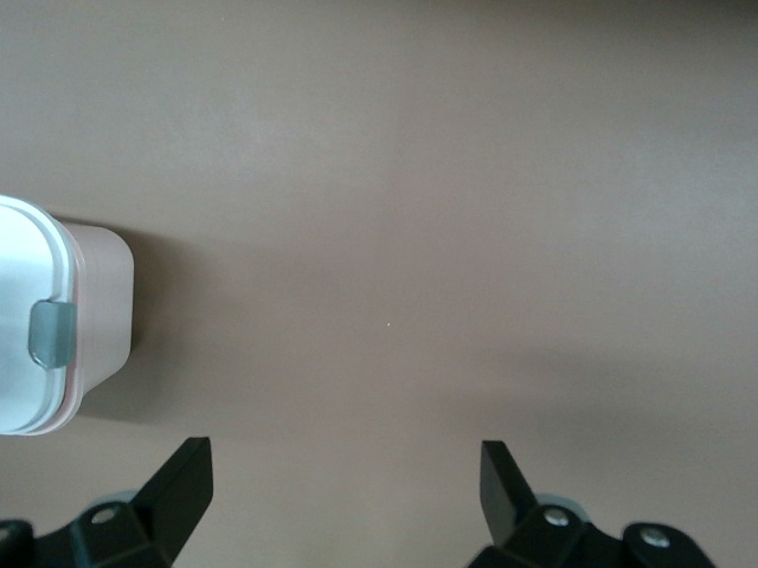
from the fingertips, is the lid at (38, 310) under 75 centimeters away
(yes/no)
yes
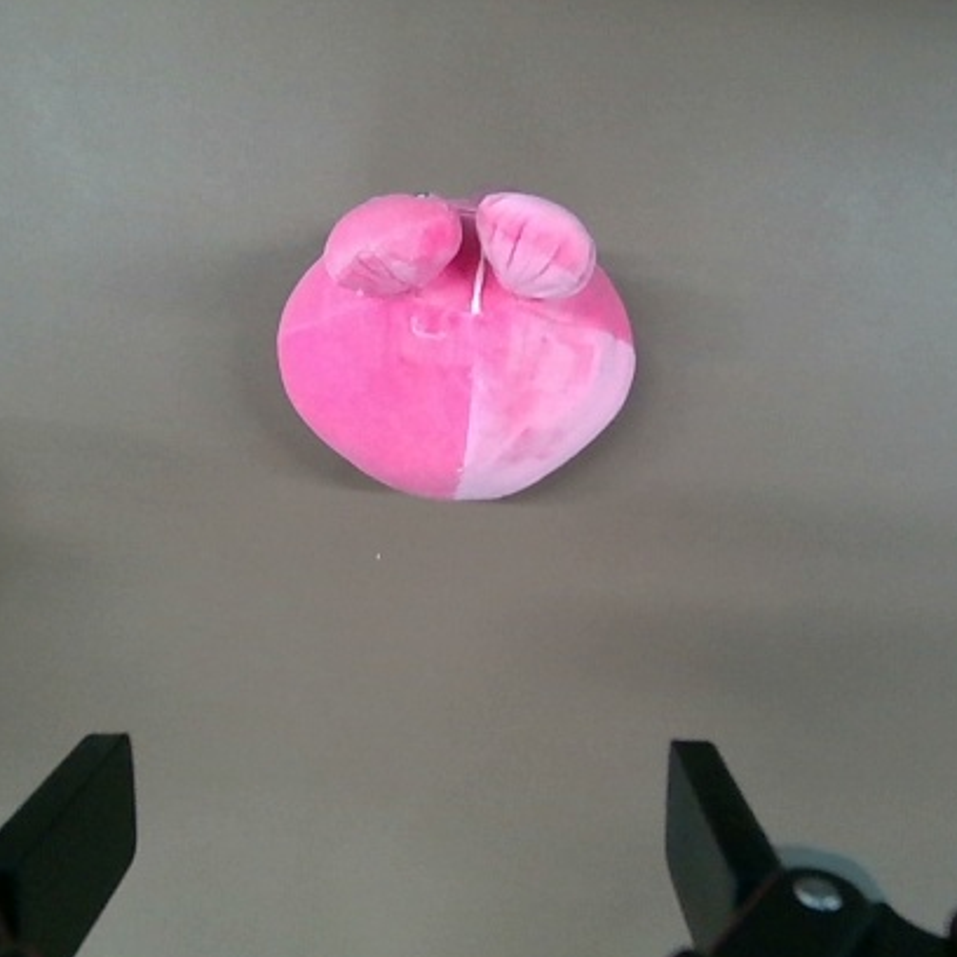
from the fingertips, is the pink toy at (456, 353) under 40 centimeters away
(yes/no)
yes
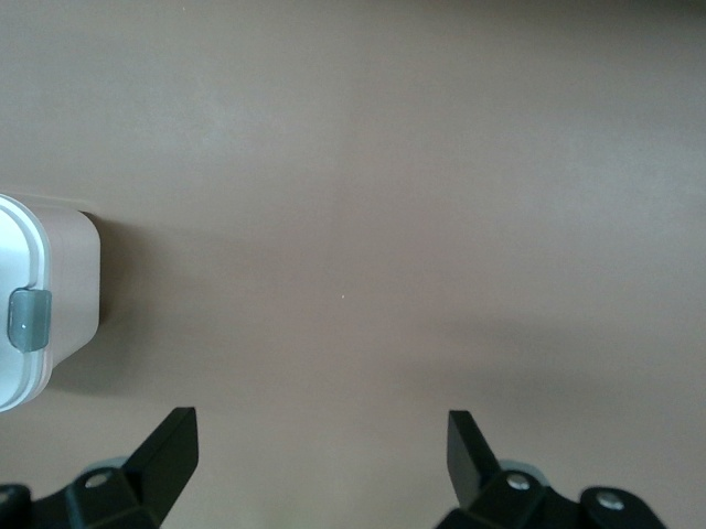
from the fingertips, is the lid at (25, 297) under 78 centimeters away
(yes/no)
yes
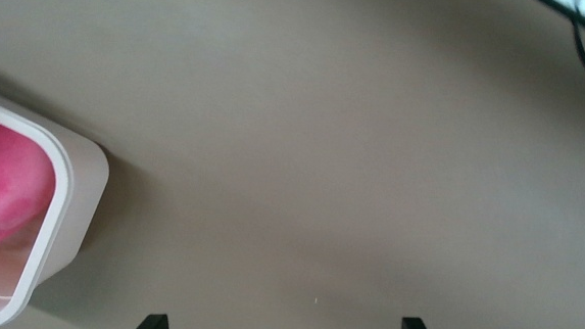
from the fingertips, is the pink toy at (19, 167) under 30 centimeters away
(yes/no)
no
